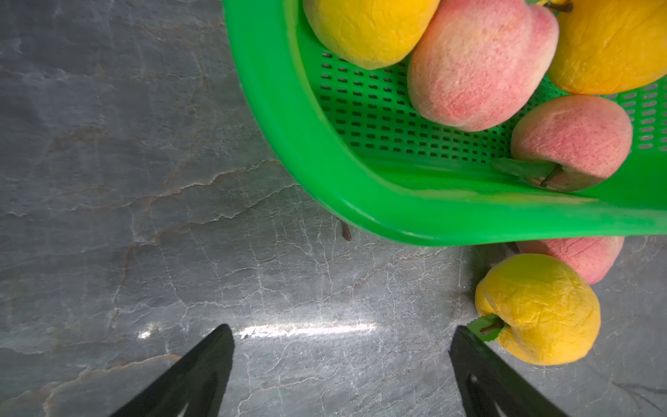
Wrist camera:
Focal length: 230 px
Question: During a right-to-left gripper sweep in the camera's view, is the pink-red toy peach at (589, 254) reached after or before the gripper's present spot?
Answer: before

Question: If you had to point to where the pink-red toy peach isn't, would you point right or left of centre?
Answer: left

